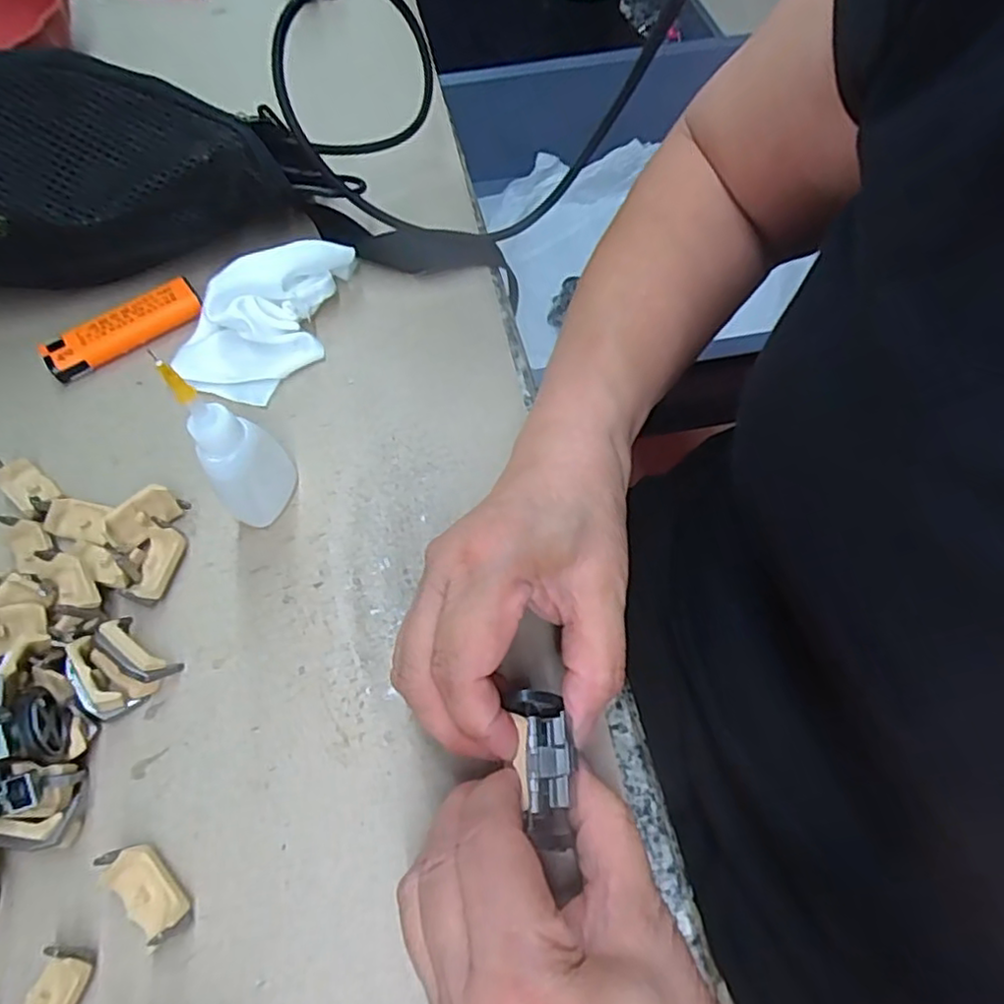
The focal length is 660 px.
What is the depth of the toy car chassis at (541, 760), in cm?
21.3
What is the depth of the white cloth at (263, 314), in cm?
33.2
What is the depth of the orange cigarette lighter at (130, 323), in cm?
34.6
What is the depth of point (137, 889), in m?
0.215
